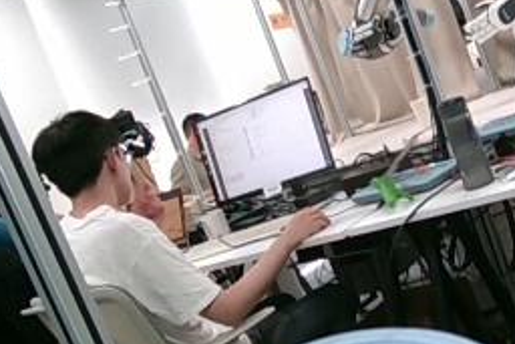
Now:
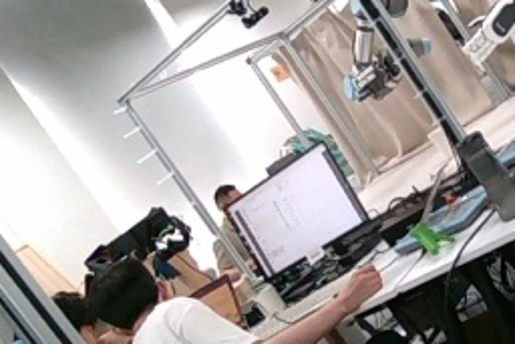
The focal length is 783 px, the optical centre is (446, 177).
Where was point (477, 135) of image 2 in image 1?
[461, 100]
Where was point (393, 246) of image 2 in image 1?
[351, 195]
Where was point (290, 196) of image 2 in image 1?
[262, 125]
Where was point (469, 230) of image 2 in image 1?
[430, 192]
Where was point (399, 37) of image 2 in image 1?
out of view
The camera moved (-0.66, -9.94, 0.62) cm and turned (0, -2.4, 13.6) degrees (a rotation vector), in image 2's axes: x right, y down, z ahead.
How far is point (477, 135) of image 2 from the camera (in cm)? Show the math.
Same point in image 1: (461, 100)
Lens distortion: small
Without the rotation = (461, 100) rotated by (0, 2.4, -13.6) degrees = (475, 95)
Disparity in y = 95 − 135 = -40 px
Pixels from centre = 95 − 177 = -82 px
Depth = (focal length × move down − pixels from centre × move ahead) / disparity = (783 × (-9.94) − (-82) × 0.62) / (-40) = (-7783.02 − (-50.84)) / (-40) = -7732.18 / (-40) = 193.3 cm
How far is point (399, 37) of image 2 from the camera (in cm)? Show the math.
Same point in image 1: out of view, so can't triangulate
Depth ≈ 261.1 cm
